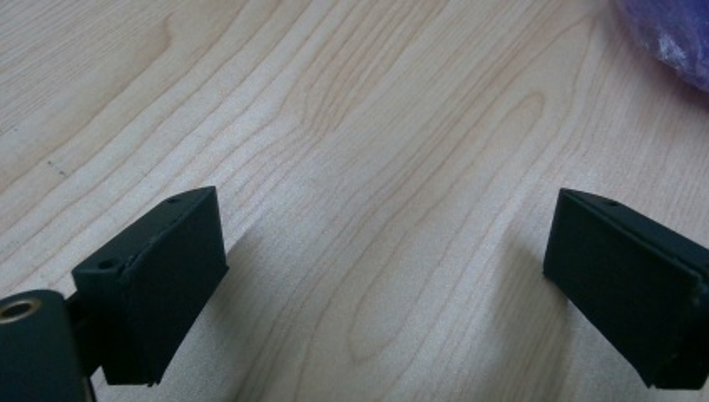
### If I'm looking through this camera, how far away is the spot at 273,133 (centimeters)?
11.8 cm

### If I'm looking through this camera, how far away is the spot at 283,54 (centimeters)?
13.2 cm

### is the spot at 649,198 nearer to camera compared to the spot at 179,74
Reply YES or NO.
YES

